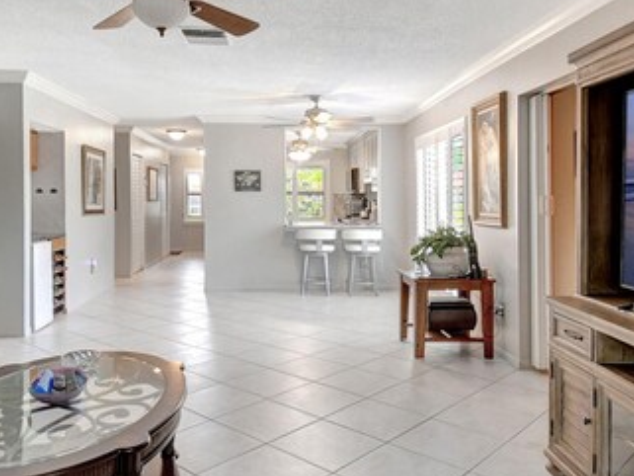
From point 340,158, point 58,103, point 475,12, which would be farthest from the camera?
point 340,158

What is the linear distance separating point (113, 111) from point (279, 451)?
548 centimetres

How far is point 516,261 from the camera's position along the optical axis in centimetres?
397

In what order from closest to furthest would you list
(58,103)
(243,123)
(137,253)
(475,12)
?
(475,12), (58,103), (243,123), (137,253)

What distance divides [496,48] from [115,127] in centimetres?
612

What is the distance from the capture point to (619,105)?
2312mm

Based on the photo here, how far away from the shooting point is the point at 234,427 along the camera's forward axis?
2.93m

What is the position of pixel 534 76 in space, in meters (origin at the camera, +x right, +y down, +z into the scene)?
(1.54, -1.16, 3.62)

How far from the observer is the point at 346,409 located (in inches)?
125

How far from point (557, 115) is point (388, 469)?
2.66 m

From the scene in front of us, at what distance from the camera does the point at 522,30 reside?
11.5ft

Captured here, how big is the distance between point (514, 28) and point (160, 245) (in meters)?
8.88

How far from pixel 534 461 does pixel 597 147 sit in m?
1.52

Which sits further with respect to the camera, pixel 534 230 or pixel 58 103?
pixel 58 103

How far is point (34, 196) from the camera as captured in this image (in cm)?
582

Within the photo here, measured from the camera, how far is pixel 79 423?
1.87 m

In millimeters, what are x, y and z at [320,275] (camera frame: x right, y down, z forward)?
(49, 535, 7622)

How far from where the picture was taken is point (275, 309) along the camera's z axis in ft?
20.3

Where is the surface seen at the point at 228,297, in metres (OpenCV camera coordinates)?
(-1.20, 0.78, 6.89)

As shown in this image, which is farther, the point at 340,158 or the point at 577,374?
the point at 340,158

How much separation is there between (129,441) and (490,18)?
124 inches

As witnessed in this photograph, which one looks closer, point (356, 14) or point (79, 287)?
point (356, 14)

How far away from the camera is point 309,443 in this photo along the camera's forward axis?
9.01 feet
